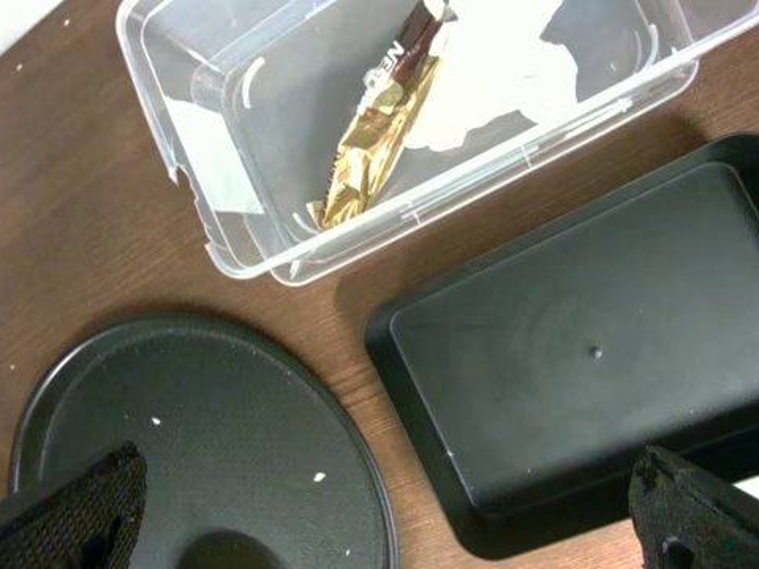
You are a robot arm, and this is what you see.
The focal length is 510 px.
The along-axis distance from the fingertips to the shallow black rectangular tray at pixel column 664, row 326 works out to 22 cm.
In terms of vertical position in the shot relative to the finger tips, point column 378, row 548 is further down.
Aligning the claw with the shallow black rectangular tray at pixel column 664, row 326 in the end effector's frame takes 18 cm to the right and 9 cm down.
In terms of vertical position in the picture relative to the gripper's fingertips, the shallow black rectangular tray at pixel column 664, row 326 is further up.
